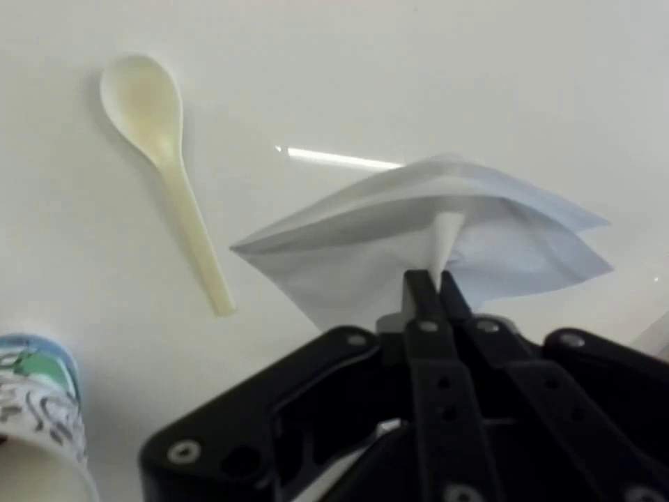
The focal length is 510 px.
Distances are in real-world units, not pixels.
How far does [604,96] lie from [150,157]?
1.023 feet

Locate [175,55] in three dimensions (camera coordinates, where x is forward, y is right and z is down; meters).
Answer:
(0.261, -0.081, -0.100)

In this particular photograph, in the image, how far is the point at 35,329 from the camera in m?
0.267

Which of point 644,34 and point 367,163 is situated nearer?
point 367,163

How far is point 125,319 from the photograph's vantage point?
0.926ft

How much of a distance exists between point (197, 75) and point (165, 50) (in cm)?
1.9

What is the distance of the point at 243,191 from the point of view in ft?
0.950

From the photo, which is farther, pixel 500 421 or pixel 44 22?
pixel 44 22

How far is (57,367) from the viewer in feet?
0.789

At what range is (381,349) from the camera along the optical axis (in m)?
0.124

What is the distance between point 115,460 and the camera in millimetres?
298

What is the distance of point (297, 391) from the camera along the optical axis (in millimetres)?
101

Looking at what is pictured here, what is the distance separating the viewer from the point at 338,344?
0.117m

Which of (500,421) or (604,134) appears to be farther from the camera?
(604,134)

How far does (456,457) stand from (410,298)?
0.244ft

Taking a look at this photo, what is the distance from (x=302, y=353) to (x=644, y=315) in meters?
0.429

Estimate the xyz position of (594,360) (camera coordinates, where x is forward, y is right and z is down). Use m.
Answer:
(0.112, 0.057, 0.024)
